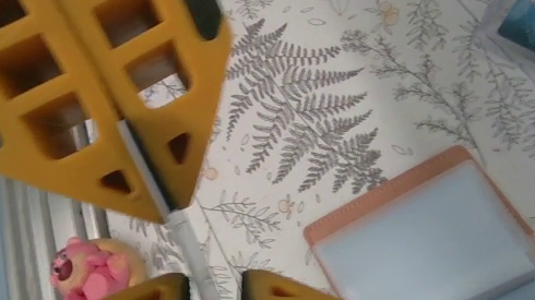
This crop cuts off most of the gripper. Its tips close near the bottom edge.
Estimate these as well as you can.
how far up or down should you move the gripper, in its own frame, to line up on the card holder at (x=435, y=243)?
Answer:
Move 0.080 m down.
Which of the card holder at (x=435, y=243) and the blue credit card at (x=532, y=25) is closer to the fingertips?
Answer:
It would be the card holder.
